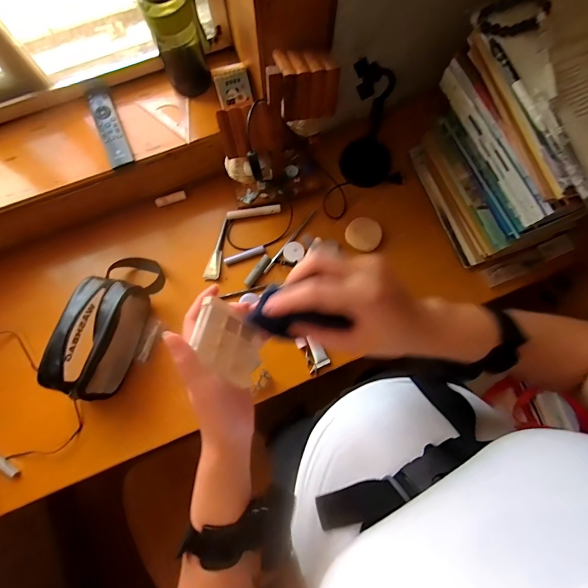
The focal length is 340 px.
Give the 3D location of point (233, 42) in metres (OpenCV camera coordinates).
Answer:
(-0.116, -0.485, 0.654)

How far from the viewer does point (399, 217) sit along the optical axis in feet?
2.355

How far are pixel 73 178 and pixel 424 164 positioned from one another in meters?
0.793

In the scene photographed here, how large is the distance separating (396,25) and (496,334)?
65.4 centimetres

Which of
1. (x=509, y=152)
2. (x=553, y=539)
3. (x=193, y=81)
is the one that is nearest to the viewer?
(x=553, y=539)

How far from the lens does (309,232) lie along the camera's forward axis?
72.5cm

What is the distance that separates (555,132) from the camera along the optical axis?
0.409m

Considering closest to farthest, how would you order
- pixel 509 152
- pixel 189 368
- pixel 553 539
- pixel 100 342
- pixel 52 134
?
pixel 553 539, pixel 189 368, pixel 509 152, pixel 100 342, pixel 52 134

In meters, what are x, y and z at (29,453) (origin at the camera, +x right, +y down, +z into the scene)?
(-0.499, 0.302, 0.642)

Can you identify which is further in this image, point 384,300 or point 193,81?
point 193,81

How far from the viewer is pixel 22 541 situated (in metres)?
1.031

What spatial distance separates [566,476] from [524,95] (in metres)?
0.431

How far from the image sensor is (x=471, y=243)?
701 millimetres

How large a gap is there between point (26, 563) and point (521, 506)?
140.1 cm

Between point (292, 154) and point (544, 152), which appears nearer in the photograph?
point (544, 152)

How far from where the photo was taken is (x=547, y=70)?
16.21 inches

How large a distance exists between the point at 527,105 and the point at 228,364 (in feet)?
1.563

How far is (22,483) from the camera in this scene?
24.30 inches

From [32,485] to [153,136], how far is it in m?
0.680

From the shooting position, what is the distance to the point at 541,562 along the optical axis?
0.185m

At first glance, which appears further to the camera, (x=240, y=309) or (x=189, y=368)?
(x=240, y=309)

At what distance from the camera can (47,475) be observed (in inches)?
24.59

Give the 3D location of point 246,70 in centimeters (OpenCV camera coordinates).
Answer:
(-8.7, -40.6, 61.5)
